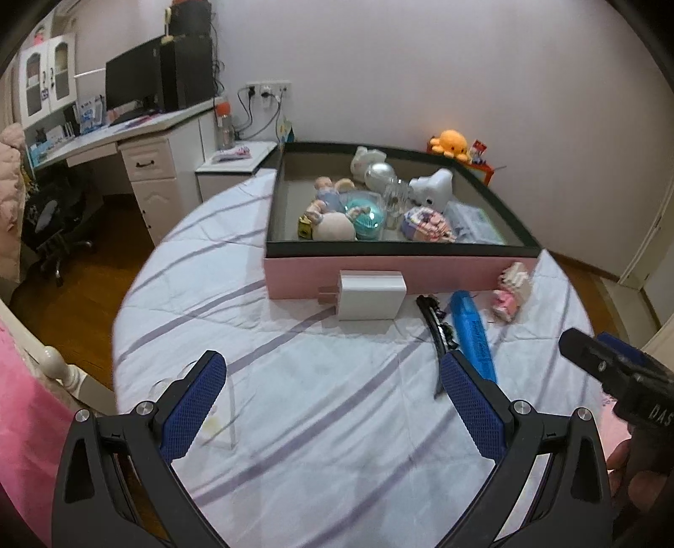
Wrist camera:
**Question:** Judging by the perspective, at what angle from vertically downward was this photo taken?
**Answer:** Approx. 45 deg

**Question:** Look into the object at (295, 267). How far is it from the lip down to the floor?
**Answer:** Approx. 5 centimetres

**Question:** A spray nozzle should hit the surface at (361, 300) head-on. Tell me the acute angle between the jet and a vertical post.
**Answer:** Approx. 83 deg

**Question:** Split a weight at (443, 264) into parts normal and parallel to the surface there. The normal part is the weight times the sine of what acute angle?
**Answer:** Approx. 3 deg

